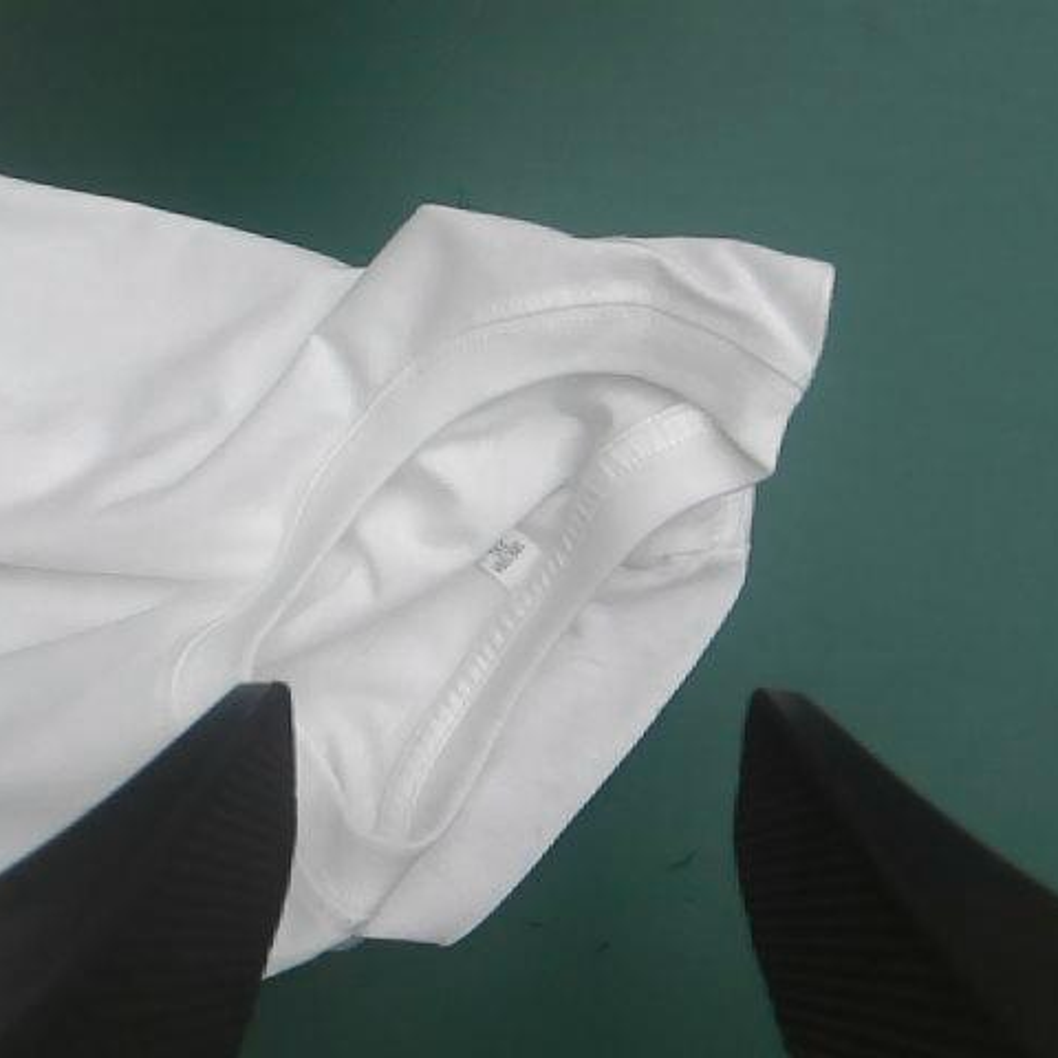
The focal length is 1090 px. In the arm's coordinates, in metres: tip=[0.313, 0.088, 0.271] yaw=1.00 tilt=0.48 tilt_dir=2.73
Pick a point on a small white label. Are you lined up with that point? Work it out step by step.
Small white label: pixel (501, 554)
Going straight down, the gripper lands at: (557, 664)
Gap right in the picture ≈ -0.016 m
Gap up in the picture ≈ 0.030 m
Picture right, in the arm's axes = (cos(yaw), sin(yaw)) = (cos(1.00), sin(1.00)) = (0.540, 0.841)
Picture up, in the arm's axes = (-sin(yaw), cos(yaw)) = (-0.841, 0.540)
Move = gap right × picture right + gap up × picture up = -0.016 × (0.540, 0.841) + 0.030 × (-0.841, 0.540) = (-0.034, 0.003) m
New position = tip + move = (0.313, 0.088) + (-0.034, 0.003) = (0.279, 0.091) m
Distance to move = √((-0.034)² + 0.003²) = 0.034 m
Lined up (within 0.02 m)? 0.034 ≥ 0.02, so no
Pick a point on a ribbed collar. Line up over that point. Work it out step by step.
Ribbed collar: pixel (461, 684)
Going straight down, the gripper lands at: (557, 664)
Gap right in the picture ≈ -0.026 m
Gap up in the picture ≈ -0.006 m
Picture right, in the arm's axes = (cos(yaw), sin(yaw)) = (cos(1.00), sin(1.00)) = (0.540, 0.841)
Picture up, in the arm's axes = (-sin(yaw), cos(yaw)) = (-0.841, 0.540)
Move = gap right × picture right + gap up × picture up = -0.026 × (0.540, 0.841) + (-0.006) × (-0.841, 0.540) = (-0.009, -0.025) m
New position = tip + move = (0.313, 0.088) + (-0.009, -0.025) = (0.304, 0.063) m
Distance to move = √((-0.009)² + (-0.025)²) = 0.027 m
Already lined up (within 0.02 m)? 0.027 ≥ 0.02, so no
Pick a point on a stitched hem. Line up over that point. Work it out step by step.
Stitched hem: pixel (675, 349)
Going straight down, the gripper lands at: (557, 664)
Gap right in the picture ≈ 0.030 m
Gap up in the picture ≈ 0.085 m
Picture right, in the arm's axes = (cos(yaw), sin(yaw)) = (cos(1.00), sin(1.00)) = (0.540, 0.841)
Picture up, in the arm's axes = (-sin(yaw), cos(yaw)) = (-0.841, 0.540)
Move = gap right × picture right + gap up × picture up = 0.030 × (0.540, 0.841) + 0.085 × (-0.841, 0.540) = (-0.055, 0.071) m
New position = tip + move = (0.313, 0.088) + (-0.055, 0.071) = (0.258, 0.159) m
Distance to move = √((-0.055)² + 0.071²) = 0.090 m
Already lined up (within 0.02 m)? 0.090 ≥ 0.02, so no
